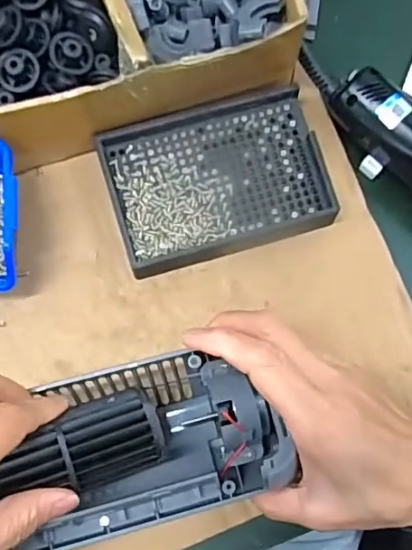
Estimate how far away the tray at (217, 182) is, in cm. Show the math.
Edge pixels: (113, 207), (320, 148)
Physical size ≈ 13.8 cm
Size in the image = √((320 − 113)² + (207 − 148)²) = 215 px
Focal length ≈ 560 px
Depth = focal length × physical size ÷ size in the image = 560 × 13.8 ÷ 215 = 35.9 cm
